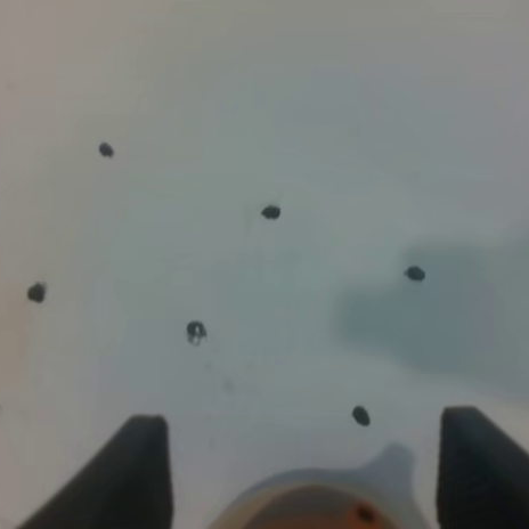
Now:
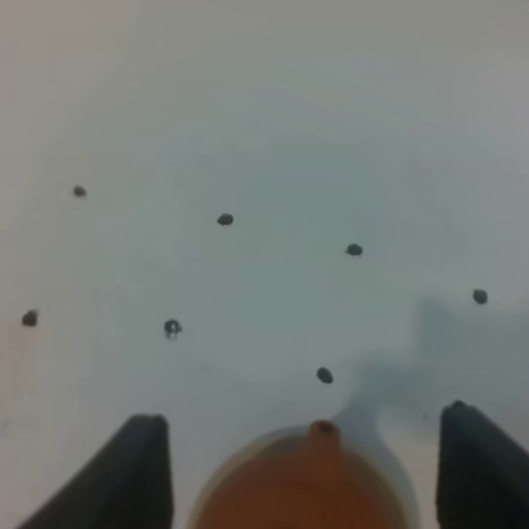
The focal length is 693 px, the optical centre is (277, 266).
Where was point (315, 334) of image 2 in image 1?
[356, 366]
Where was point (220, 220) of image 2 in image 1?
[265, 212]
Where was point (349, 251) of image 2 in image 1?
[409, 273]
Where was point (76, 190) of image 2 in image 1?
[103, 149]
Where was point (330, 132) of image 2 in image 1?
[407, 124]
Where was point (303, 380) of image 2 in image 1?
[336, 419]
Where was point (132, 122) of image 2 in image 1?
[177, 72]
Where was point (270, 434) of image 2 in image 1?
[291, 474]
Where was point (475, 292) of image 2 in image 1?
out of view
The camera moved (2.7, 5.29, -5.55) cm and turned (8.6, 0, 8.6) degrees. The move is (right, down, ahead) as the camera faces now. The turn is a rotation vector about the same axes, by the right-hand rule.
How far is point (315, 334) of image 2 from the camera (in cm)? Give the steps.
In image 1: (356, 366)
Lens distortion: small
With the camera's turn undone = (356, 366) rotated by (-8.6, 0, -8.6) degrees = (381, 461)
Parallax in y = 461 - 334 = 127 px
Pixels from centre = 461 - 266 = 195 px
Depth = (focal length × move down - pixels from centre × move ahead) / parallax = (693 × 5.29 - 195 × (-5.55)) / 127 = (3665.97 - (-1082.25)) / 127 = 4748.22 / 127 = 37.4 cm
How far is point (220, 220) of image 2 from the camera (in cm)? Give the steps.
In image 1: (265, 212)
Lens distortion: small
With the camera's turn undone = (265, 212) rotated by (-8.6, 0, -8.6) degrees = (265, 318)
Parallax in y = 318 - 220 = 98 px
Pixels from centre = 318 - 266 = 52 px
Depth = (focal length × move down - pixels from centre × move ahead) / parallax = (693 × 5.29 - 52 × (-5.55)) / 98 = (3665.97 - (-288.6)) / 98 = 3954.57 / 98 = 40.4 cm
